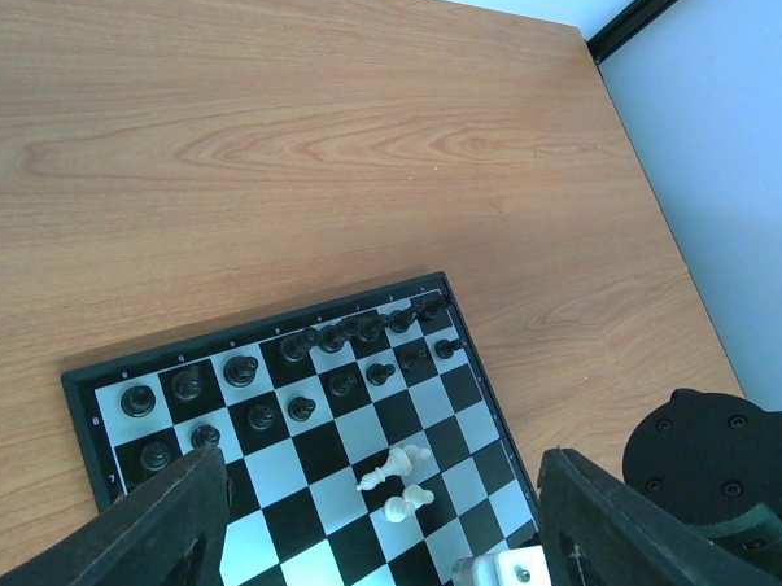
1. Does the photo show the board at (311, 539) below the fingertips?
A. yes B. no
A
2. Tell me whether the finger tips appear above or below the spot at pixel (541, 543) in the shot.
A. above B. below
A
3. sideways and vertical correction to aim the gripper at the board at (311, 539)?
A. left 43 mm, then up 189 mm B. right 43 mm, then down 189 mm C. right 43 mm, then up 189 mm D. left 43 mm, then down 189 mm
D
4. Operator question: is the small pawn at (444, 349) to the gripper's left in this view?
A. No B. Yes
A
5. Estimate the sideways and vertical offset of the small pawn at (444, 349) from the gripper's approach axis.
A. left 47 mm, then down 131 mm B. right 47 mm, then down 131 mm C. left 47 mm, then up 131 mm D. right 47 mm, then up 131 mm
B
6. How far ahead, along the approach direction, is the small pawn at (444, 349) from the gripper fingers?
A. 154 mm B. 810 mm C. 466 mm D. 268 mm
D
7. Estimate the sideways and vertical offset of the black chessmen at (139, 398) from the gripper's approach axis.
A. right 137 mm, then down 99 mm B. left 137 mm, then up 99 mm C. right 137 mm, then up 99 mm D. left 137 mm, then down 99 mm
D
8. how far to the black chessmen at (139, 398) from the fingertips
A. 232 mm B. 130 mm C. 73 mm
A
